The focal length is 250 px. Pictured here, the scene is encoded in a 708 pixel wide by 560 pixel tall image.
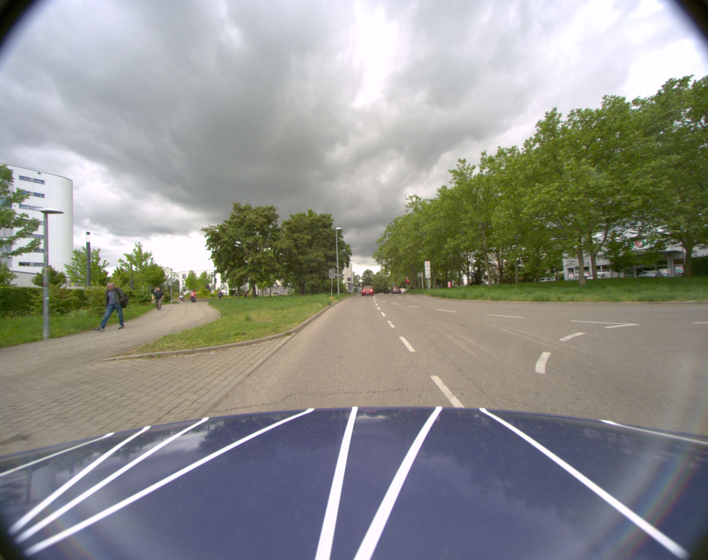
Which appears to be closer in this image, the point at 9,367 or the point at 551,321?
the point at 9,367

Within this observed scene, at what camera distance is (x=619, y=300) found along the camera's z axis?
41.2 feet

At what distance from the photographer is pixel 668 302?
1242 centimetres

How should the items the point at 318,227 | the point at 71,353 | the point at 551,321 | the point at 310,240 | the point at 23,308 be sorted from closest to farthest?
the point at 71,353
the point at 551,321
the point at 23,308
the point at 310,240
the point at 318,227

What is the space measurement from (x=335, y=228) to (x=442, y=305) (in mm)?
19027

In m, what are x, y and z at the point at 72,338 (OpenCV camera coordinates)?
(-9.40, 1.85, 8.26)

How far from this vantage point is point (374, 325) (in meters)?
9.49

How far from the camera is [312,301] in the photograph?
17213 millimetres

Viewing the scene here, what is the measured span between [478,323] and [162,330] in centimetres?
1192

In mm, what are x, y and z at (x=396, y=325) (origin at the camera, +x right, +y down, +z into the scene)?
(1567, 1617, 9500)

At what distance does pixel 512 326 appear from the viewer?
8606 mm

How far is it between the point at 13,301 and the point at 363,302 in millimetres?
19783

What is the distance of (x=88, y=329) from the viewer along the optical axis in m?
9.37

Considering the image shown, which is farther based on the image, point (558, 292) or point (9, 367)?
point (558, 292)

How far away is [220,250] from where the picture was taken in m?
23.9

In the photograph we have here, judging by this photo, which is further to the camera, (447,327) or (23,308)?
(23,308)

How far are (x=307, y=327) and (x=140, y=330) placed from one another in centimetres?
638

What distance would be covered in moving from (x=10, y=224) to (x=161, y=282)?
118 ft

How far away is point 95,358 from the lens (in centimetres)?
571

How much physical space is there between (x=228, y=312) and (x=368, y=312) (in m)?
8.24

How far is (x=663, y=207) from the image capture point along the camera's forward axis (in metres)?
16.5

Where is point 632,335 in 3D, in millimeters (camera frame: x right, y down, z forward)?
(7770, 1473, 6968)

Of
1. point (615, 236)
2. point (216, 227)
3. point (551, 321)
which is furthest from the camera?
point (615, 236)
